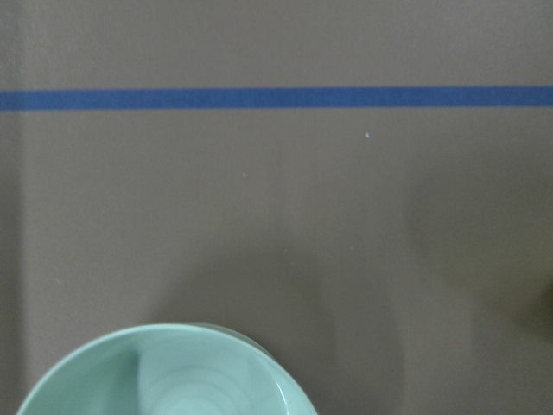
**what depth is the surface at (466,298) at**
Looks like 7.3 inches.

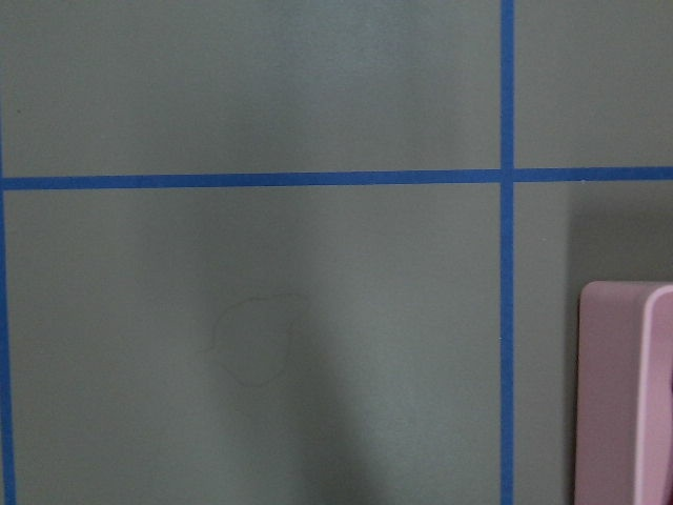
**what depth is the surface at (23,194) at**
Looks like 15.2 inches.

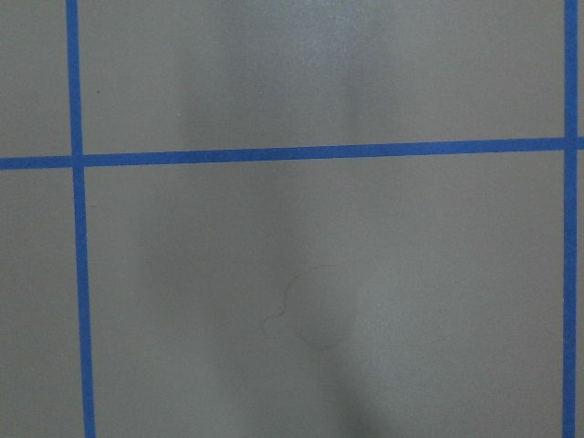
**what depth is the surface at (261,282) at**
Looks like 13.9 inches.

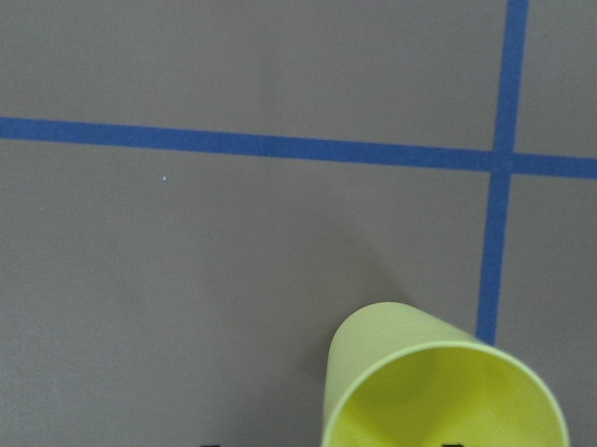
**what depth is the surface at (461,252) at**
Looks like 8.2 inches.

